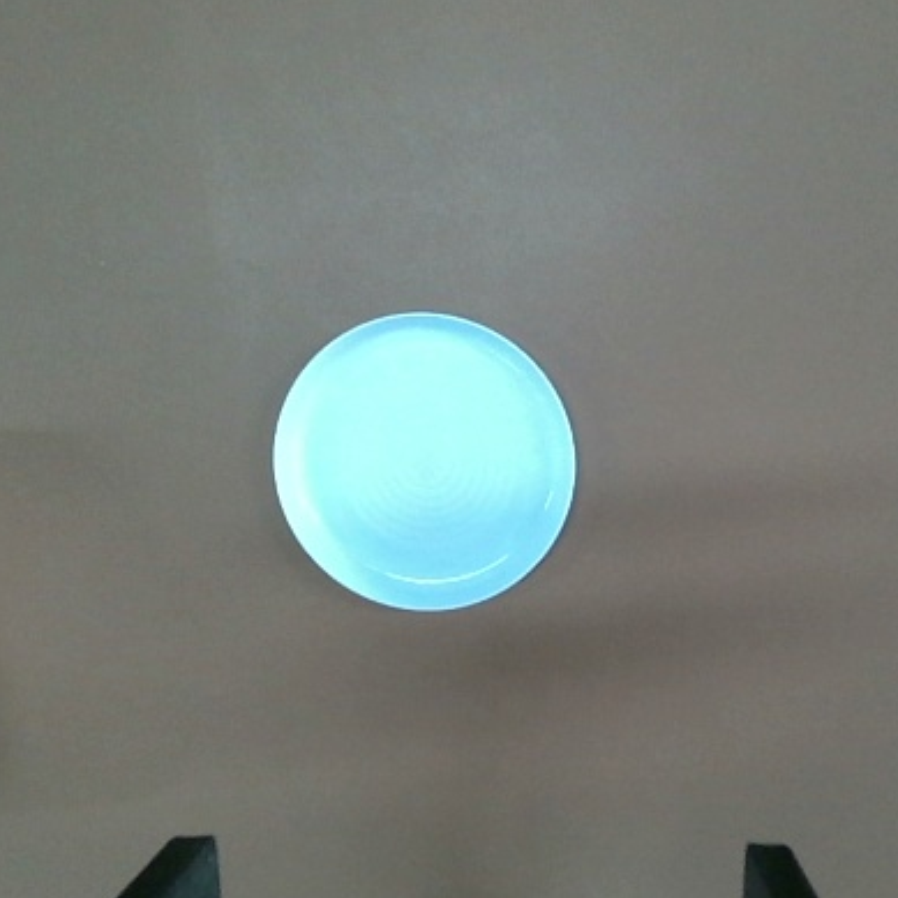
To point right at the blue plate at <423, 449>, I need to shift 2.5 in left and 2.7 in up.
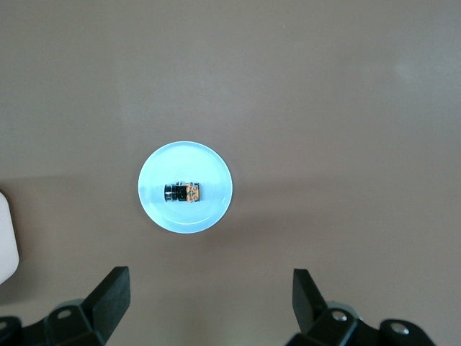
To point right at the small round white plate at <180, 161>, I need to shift 3.5 in left and 1.5 in up.
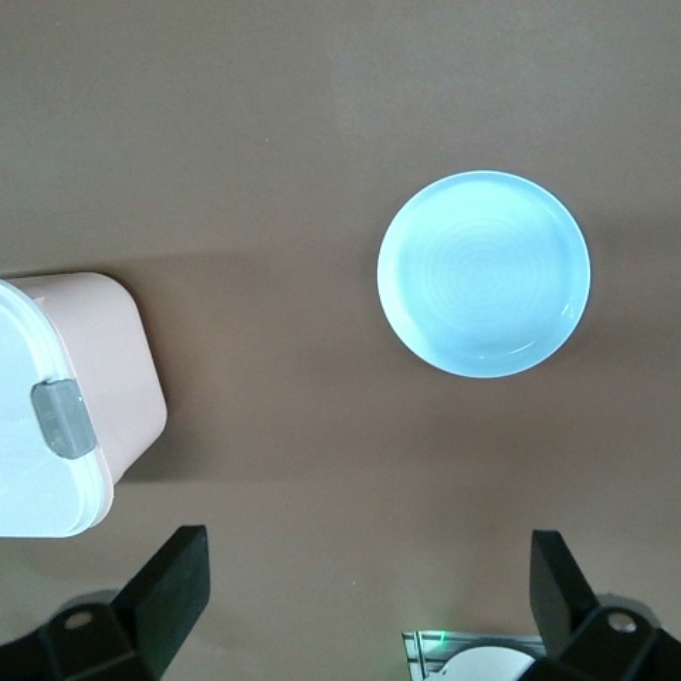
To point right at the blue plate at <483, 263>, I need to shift 3.0 in right and 3.6 in up.
